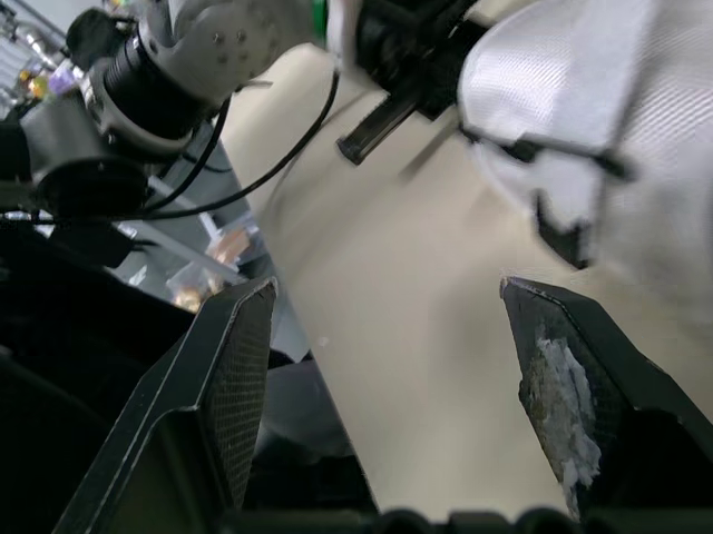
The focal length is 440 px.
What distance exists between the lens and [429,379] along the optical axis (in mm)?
182

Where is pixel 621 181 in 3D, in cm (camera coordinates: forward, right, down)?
(10.2, 6.2, -2.0)

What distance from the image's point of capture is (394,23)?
0.567 ft

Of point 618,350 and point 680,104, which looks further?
point 680,104

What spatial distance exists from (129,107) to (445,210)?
18.7 cm

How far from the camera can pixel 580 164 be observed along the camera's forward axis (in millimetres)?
110

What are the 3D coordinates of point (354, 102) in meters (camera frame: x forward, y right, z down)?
(0.314, -0.002, -0.120)

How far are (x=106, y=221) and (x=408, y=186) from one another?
0.628ft

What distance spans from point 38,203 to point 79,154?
0.042 meters

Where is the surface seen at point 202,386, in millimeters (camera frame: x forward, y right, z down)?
(61, -22, 17)

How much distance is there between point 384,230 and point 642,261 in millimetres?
143

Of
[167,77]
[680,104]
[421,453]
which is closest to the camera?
[680,104]

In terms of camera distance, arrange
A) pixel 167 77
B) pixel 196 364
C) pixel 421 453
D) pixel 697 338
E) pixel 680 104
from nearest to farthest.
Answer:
pixel 196 364
pixel 680 104
pixel 697 338
pixel 421 453
pixel 167 77

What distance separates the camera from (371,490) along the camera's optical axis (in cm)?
17.6

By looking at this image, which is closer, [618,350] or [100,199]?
[618,350]

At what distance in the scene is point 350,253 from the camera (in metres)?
0.249

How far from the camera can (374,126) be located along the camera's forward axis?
0.641ft

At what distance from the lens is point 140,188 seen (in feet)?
0.912

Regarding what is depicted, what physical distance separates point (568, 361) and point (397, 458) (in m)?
0.123

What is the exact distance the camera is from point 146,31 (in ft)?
0.749

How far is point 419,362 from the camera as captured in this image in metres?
0.189

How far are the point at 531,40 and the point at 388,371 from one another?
0.455 feet

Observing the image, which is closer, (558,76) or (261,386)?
(261,386)
